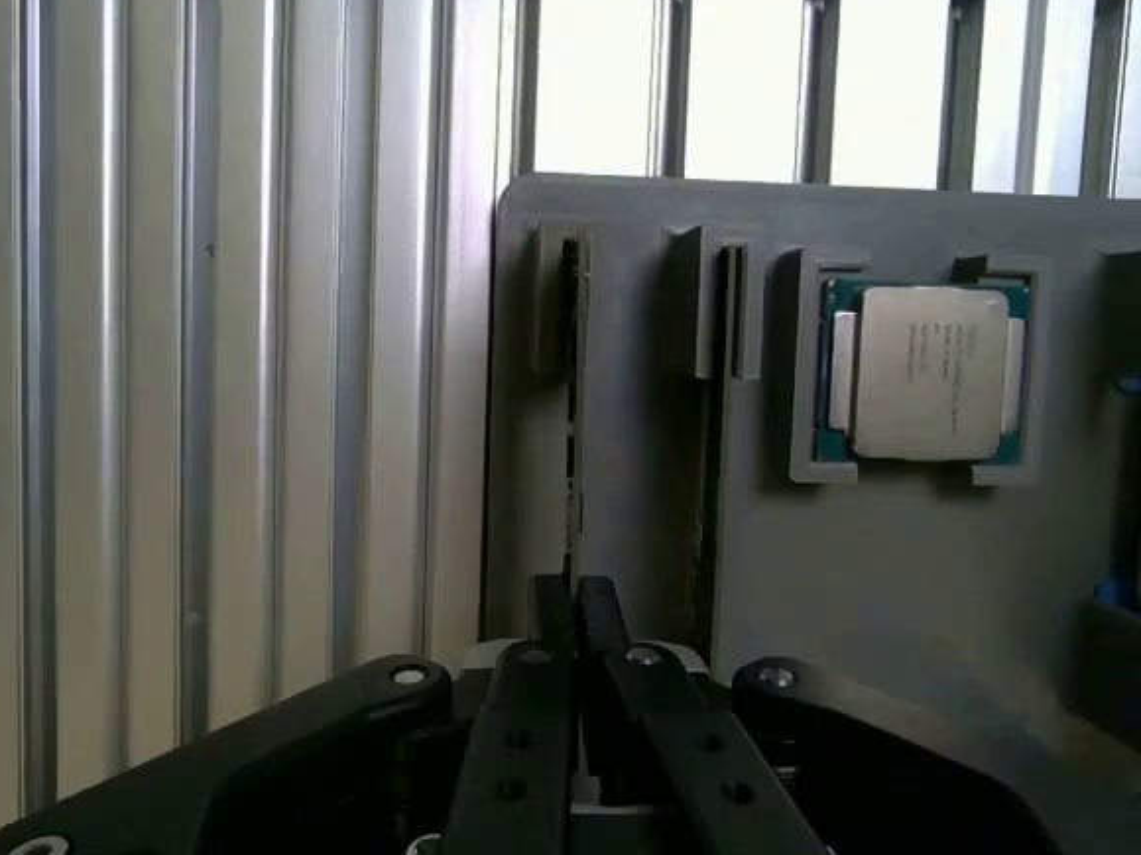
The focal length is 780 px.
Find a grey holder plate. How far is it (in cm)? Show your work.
Pixel: (925, 580)
Edges: (490, 434), (1117, 464)
Apparent size = √((1117 - 490)² + (464 - 434)²) = 628 px
Real size ≈ 16.9 cm
Depth = focal length × real size / apparent size = 780 × 16.9 / 628 = 21.0 cm
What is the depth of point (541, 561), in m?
0.20
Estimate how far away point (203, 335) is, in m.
0.20
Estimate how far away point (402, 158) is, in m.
0.20
